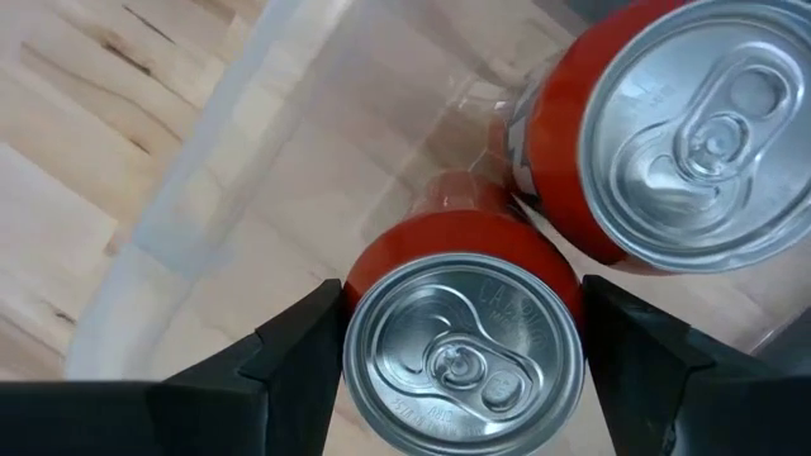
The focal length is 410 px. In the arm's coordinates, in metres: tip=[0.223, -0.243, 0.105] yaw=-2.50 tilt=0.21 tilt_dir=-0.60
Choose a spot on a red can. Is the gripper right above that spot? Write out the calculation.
Red can: at (463, 219)
Where the gripper would land: (451, 302)
Offset right in the image ≈ 0.002 m
Offset up in the image ≈ 0.023 m
Image right, in the arm's axes = (cos(yaw), sin(yaw)) = (cos(-2.50), sin(-2.50)) = (-0.801, -0.598)
Image up, in the arm's axes = (-sin(yaw), cos(yaw)) = (0.598, -0.801)
Move = offset right × image right + offset up × image up = 0.002 × (-0.801, -0.598) + 0.023 × (0.598, -0.801) = (0.012, -0.020) m
Goal = tip + move = (0.223, -0.243) + (0.012, -0.020) = (0.235, -0.263) m
Length of the move = √(0.012² + (-0.020)²) = 0.023 m
Lined up (within 0.02 m)? 0.023 ≥ 0.02, so no
